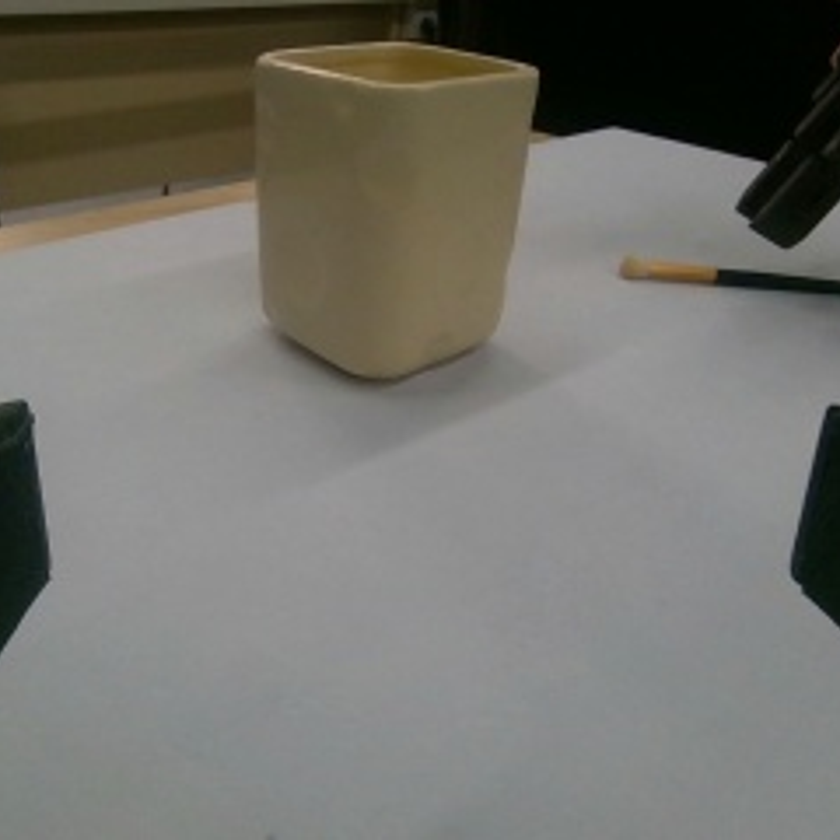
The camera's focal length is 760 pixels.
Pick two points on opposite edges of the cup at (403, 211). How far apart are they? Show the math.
Real span ≈ 10.1 cm
Endpoints: (257, 211), (519, 211)
Span in the image = 519 - 257 = 262 px
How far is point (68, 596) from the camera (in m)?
0.205
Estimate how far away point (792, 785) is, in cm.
16.5
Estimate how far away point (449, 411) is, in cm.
28.9
